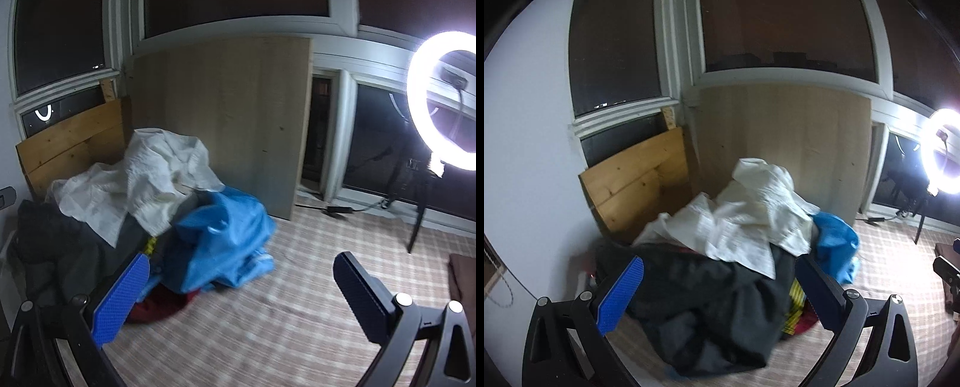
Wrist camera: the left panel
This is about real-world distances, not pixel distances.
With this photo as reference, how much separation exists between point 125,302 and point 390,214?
0.614 metres

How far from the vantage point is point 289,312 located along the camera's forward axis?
0.309 meters

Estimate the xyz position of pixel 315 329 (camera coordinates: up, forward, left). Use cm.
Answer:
(-20.9, 27.7, -11.9)

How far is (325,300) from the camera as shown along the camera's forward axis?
0.320 m

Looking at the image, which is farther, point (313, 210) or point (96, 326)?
point (313, 210)

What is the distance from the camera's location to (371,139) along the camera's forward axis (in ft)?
1.614

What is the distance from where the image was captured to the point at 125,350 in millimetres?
253

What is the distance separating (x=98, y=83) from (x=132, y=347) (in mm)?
727

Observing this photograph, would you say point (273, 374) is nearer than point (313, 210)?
Yes

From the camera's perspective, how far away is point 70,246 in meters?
0.287

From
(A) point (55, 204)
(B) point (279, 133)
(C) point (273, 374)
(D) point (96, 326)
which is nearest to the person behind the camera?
(D) point (96, 326)

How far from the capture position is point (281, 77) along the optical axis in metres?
0.387

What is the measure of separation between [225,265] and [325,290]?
18.1cm

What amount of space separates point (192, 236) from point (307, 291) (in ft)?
0.708

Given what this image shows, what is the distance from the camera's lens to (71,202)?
311 millimetres

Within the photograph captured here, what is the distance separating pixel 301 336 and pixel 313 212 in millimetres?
313

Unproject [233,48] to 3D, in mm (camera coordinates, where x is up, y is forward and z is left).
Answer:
(308, 397, 10)

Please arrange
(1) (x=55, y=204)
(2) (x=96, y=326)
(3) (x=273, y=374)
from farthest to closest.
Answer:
(1) (x=55, y=204), (3) (x=273, y=374), (2) (x=96, y=326)

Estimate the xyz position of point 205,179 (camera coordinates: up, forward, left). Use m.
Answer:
(0.031, 0.474, 0.069)

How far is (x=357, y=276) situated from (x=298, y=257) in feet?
1.133

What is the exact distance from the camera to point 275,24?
0.373m

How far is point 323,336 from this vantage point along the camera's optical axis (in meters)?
0.266

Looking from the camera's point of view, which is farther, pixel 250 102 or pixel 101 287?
pixel 250 102
